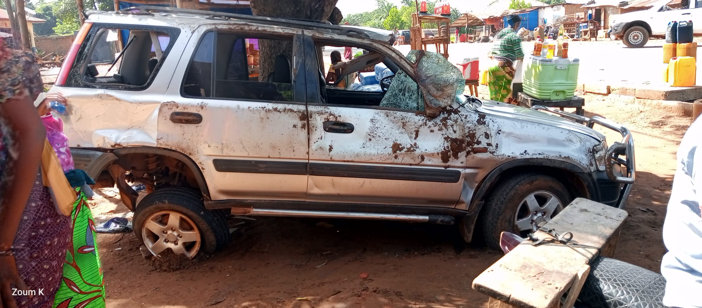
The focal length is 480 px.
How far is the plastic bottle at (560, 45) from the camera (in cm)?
741.8
